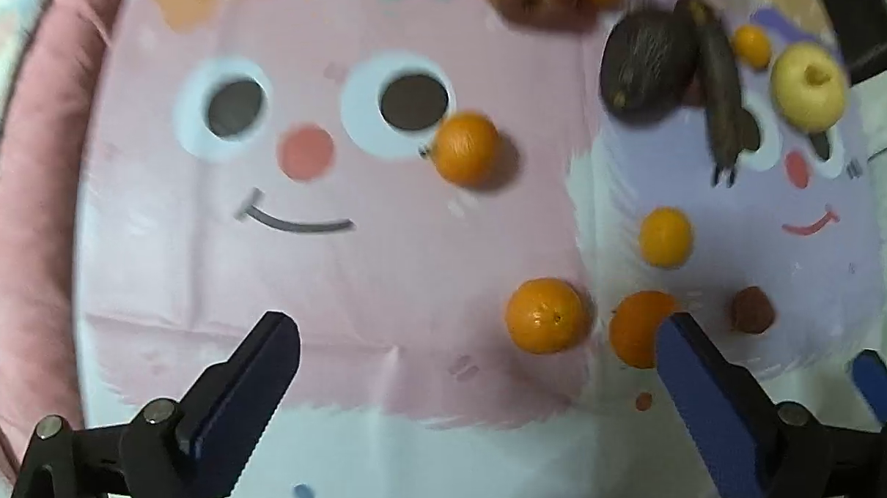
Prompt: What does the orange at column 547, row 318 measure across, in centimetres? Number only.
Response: 4.1

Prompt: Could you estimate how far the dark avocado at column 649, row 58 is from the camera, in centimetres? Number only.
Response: 24.0

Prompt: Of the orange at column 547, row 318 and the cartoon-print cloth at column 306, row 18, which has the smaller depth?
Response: orange

